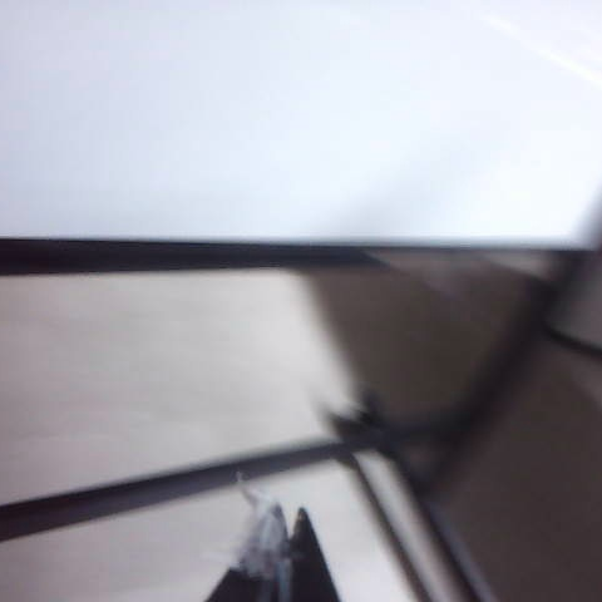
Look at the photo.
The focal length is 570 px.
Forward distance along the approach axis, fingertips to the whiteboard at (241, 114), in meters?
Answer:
It's 0.363 metres.
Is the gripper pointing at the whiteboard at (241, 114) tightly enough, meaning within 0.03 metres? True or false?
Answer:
False.
